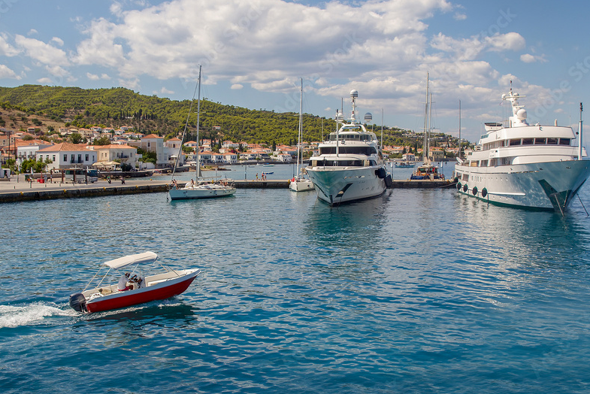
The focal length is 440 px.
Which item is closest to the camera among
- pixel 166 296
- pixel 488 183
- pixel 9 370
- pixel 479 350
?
pixel 9 370

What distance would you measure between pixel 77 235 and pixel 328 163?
95.1 ft

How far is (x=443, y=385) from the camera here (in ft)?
36.9

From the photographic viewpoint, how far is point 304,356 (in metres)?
12.6

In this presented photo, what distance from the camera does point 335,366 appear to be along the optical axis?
474 inches

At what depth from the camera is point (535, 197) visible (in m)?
43.6

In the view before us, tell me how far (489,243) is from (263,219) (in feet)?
60.7

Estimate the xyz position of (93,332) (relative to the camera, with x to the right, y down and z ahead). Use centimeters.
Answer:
(-653, 440, 1381)

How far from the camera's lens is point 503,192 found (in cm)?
4811

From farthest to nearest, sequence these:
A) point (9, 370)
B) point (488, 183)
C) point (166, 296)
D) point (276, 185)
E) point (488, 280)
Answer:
1. point (276, 185)
2. point (488, 183)
3. point (488, 280)
4. point (166, 296)
5. point (9, 370)

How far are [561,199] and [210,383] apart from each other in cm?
4089

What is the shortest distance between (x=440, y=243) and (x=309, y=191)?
40.1 metres

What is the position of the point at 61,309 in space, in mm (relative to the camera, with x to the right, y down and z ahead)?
(-8488, 4084, 15389)

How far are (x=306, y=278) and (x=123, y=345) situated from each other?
31.5ft

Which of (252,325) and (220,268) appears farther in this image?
(220,268)

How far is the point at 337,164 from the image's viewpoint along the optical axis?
4977cm

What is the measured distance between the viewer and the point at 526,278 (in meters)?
21.3

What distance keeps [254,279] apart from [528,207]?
35.0 meters

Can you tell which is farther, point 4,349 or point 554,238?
point 554,238

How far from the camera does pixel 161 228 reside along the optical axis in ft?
112

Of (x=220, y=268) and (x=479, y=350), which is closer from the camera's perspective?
(x=479, y=350)

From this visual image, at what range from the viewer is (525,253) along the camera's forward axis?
87.6ft

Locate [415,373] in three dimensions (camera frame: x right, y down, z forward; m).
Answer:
(3.15, 4.65, 11.80)
